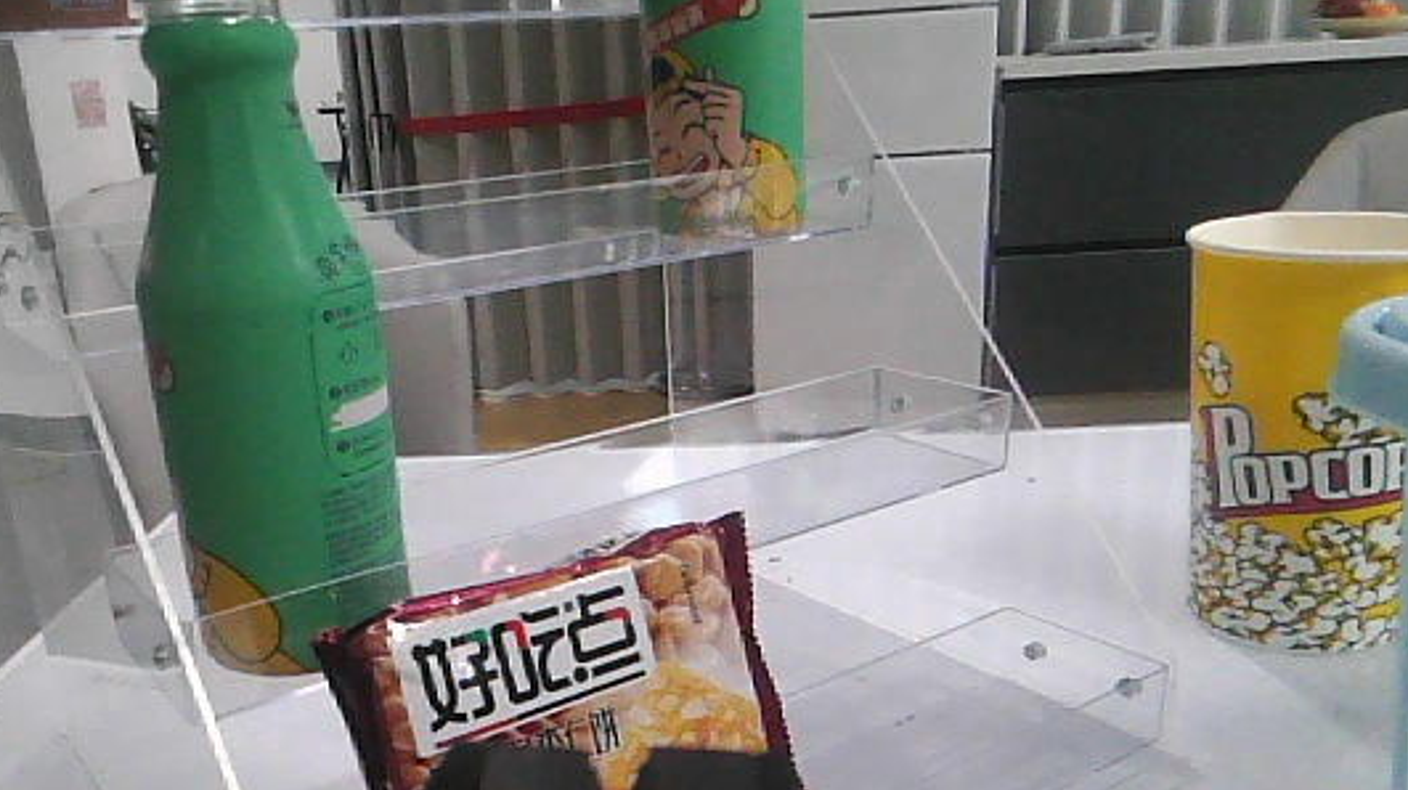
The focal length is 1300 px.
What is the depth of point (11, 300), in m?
0.470
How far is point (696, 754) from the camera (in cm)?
11.1
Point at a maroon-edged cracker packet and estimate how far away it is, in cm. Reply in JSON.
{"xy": [568, 664], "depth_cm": 37.7}
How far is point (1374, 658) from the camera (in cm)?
57.2
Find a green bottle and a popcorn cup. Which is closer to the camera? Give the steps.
Green bottle: at (261, 367), depth ≈ 35.8 cm
Popcorn cup: at (1305, 433), depth ≈ 54.2 cm
Comparison: 35.8 < 54.2
Closer: green bottle
